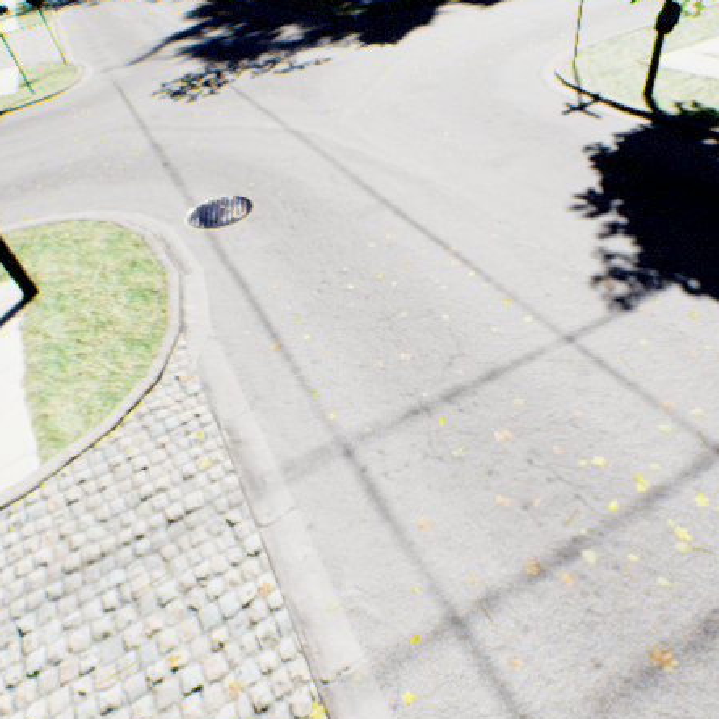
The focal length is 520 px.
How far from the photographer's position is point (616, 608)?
356 centimetres

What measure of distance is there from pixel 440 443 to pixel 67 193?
31.6 feet

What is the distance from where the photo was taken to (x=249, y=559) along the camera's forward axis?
426 cm

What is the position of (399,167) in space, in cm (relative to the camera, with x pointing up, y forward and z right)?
(348, 925, 75)

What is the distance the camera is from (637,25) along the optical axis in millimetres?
13751

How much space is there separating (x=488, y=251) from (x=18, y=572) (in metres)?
6.14

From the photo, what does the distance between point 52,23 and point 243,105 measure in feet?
76.0

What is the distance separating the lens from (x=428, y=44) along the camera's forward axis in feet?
49.3

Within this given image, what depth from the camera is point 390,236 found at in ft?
24.8

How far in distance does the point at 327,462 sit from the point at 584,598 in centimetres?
236

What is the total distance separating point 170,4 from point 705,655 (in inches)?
1365

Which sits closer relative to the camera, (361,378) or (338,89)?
(361,378)

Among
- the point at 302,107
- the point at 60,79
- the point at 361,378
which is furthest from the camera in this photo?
the point at 60,79

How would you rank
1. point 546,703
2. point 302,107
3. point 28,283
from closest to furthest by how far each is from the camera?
point 546,703 → point 28,283 → point 302,107

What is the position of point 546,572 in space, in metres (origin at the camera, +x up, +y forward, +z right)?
(-1.59, 3.81, 1.41)

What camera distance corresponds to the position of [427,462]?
466cm

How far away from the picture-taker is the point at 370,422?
5106 millimetres

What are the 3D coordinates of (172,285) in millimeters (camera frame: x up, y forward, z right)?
(1041, 7328, -2588)

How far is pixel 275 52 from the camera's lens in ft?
55.1

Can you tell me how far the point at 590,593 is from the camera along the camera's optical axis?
12.0 feet

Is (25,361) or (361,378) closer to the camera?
(361,378)

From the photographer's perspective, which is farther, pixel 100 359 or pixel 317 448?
pixel 100 359

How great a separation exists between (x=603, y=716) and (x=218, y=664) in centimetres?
256
